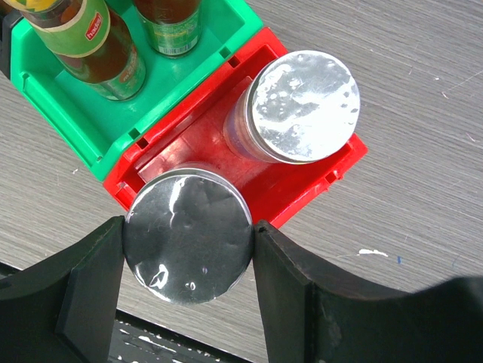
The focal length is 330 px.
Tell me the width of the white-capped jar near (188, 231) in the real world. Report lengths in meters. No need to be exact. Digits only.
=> 0.06
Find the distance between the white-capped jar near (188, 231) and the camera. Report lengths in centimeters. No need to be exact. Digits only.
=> 14
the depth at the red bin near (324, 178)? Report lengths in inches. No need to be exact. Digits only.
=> 10
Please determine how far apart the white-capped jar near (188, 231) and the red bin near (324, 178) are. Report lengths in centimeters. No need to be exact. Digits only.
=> 15
